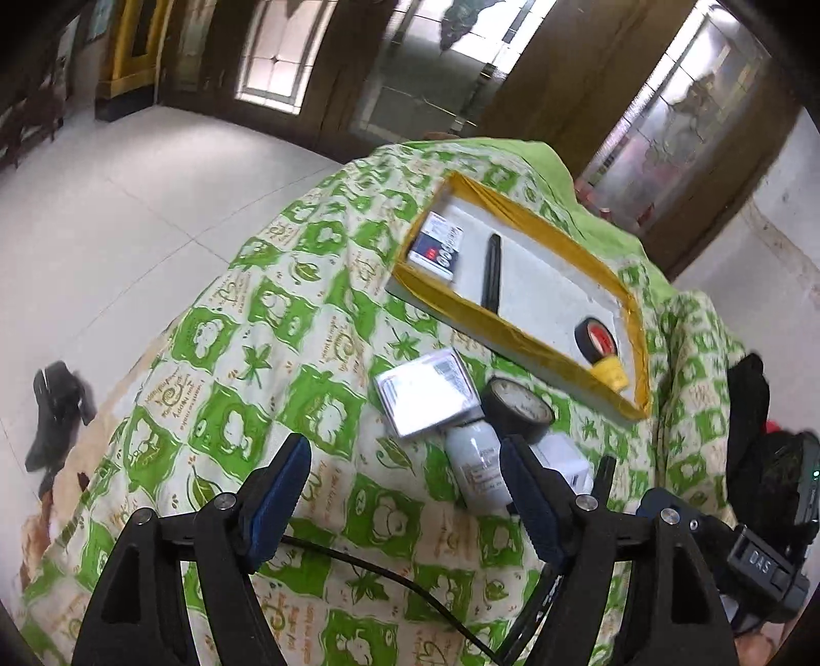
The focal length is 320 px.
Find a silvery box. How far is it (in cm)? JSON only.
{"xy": [425, 395], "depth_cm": 15.8}
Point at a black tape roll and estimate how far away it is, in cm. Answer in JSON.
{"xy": [517, 409], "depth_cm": 20.0}
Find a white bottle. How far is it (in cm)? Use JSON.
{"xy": [473, 462], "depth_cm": 17.4}
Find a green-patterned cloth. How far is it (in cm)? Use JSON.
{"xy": [247, 390], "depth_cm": 15.0}
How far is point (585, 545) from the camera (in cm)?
5.3
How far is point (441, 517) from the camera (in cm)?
16.6
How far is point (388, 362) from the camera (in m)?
0.20
